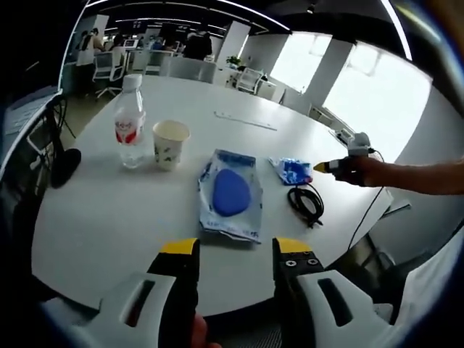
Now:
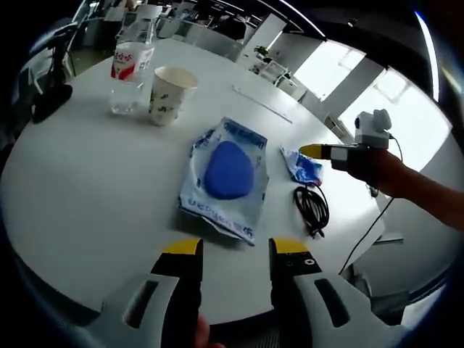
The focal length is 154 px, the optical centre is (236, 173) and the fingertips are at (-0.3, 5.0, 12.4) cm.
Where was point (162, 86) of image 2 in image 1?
[163, 142]
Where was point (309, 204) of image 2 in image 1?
[303, 201]
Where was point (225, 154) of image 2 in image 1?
[224, 181]
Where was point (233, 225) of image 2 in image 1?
[242, 232]
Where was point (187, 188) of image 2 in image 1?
[204, 214]
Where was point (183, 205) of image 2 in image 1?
[205, 226]
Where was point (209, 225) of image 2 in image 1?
[225, 236]
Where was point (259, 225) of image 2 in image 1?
[262, 228]
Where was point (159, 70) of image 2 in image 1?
[156, 127]
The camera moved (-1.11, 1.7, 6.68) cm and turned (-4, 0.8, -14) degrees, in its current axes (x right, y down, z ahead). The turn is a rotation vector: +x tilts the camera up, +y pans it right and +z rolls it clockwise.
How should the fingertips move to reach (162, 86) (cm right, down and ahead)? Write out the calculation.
In image 1: (163, 142)
Lens distortion: too large to triangulate
Depth by eye ≈ 15.9 cm
Right of the camera ≈ -9.6 cm
Down from the camera ≈ -11.2 cm
Offset = (right, down, depth) − fingertips = (-9.6, -11.2, 15.9) − (-0.3, 5.0, 12.4) = (-9.3, -16.2, 3.5) cm
Between the fingers? no
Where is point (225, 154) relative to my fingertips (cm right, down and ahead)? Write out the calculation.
In image 1: (224, 181)
Lens distortion: small
Corrected for the turn = (224, 181) rotated by (4, -0.8, 14) degrees = (222, 167)
Parallax in y = 167 − 154 = 13 px
Pixels from centre = 167 − 173 = -6 px
Depth = (focal length × move down − pixels from centre × move ahead) / parallax = (154 × 1.7 − (-6) × 6.68) / 13 = (261.8 − (-40.08)) / 13 = 301.88 / 13 = 23.2 cm
Right of the camera ≈ -1.8 cm
Down from the camera ≈ -2.8 cm
Offset = (right, down, depth) − fingertips = (-1.8, -2.8, 23.2) − (-0.3, 5.0, 12.4) = (-1.5, -7.8, 10.8) cm
Between the fingers? no
